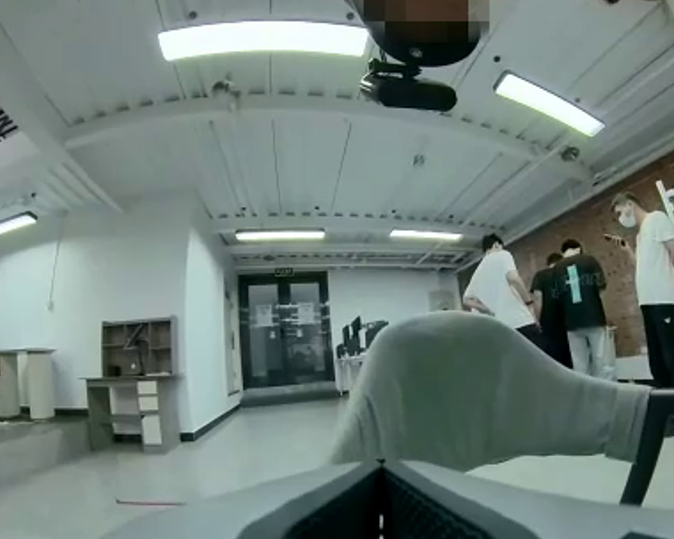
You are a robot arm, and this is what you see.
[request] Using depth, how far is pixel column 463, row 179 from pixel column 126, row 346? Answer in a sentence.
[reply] The segment joining pixel column 463, row 179 and pixel column 126, row 346 has a length of 14.4 feet.
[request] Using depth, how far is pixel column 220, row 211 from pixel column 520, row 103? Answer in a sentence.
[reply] The segment joining pixel column 220, row 211 and pixel column 520, row 103 has a length of 12.4 feet.
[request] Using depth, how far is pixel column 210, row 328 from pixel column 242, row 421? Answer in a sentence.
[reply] The segment joining pixel column 210, row 328 and pixel column 242, row 421 has a length of 4.4 feet.
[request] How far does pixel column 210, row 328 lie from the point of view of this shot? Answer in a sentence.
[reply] Pixel column 210, row 328 appears at a camera distance of 11.3 feet.
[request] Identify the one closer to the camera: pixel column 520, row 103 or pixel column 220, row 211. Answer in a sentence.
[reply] Between pixel column 520, row 103 and pixel column 220, row 211, the one more in the foreground is pixel column 520, row 103.
